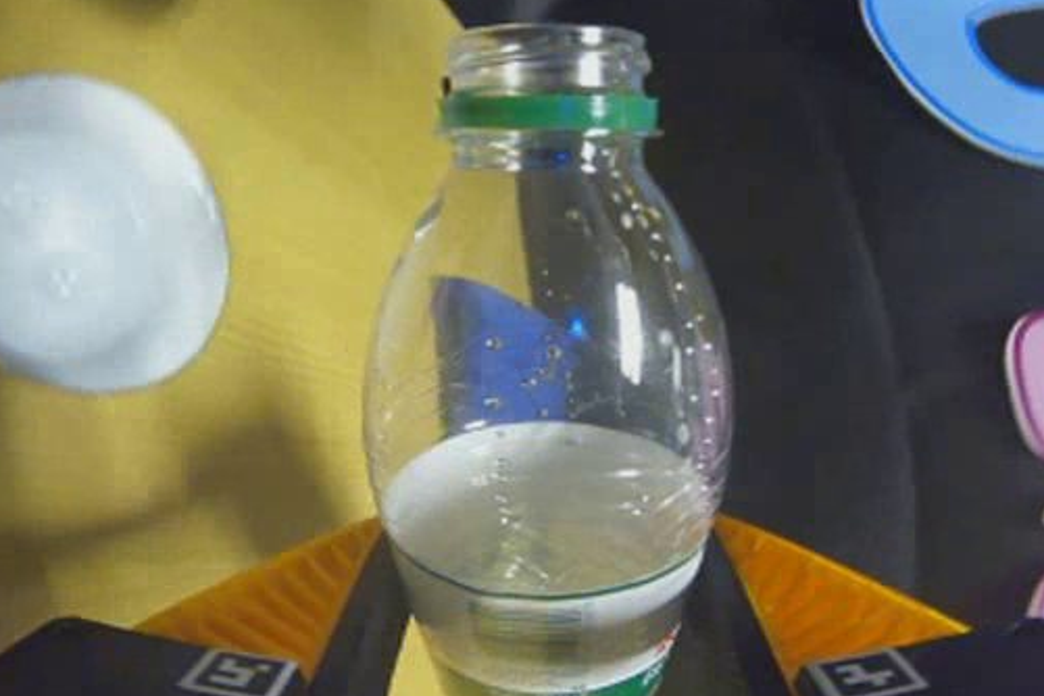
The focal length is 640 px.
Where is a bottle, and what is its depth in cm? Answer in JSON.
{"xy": [553, 376], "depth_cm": 9.4}
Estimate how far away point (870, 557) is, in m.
0.38
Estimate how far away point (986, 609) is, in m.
0.32
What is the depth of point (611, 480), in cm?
9.8
